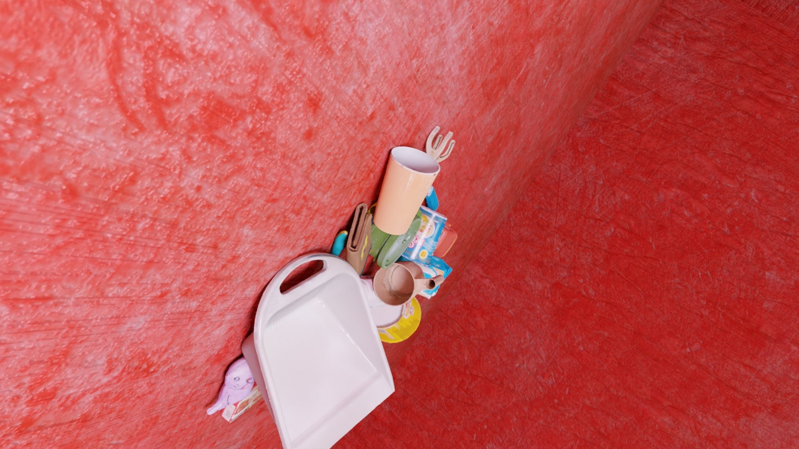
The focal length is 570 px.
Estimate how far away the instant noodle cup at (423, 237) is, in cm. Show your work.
Edges: (434, 210), (415, 261)
Actual span ~ 11.4 cm
Span in the image = sqrt((434 - 415)**2 + (261 - 210)**2) = 54 px
Depth = focal length * actual span / span in the image = 570 * 11.4 / 54 = 120.3 cm
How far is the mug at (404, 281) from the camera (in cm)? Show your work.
Edges: (384, 303), (441, 275)
Actual span ~ 12.6 cm
Span in the image = sqrt((441 - 384)**2 + (303 - 275)**2) = 64 px
Depth = focal length * actual span / span in the image = 570 * 12.6 / 64 = 112.2 cm
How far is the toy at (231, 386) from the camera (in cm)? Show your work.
Edges: (241, 357), (212, 413)
Actual span ~ 9.6 cm
Span in the image = sqrt((241 - 212)**2 + (413 - 357)**2) = 63 px
Depth = focal length * actual span / span in the image = 570 * 9.6 / 63 = 86.9 cm
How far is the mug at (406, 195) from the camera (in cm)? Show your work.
Edges: (417, 149), (393, 234)
Actual span ~ 13.7 cm
Span in the image = sqrt((417 - 393)**2 + (234 - 149)**2) = 88 px
Depth = focal length * actual span / span in the image = 570 * 13.7 / 88 = 88.7 cm
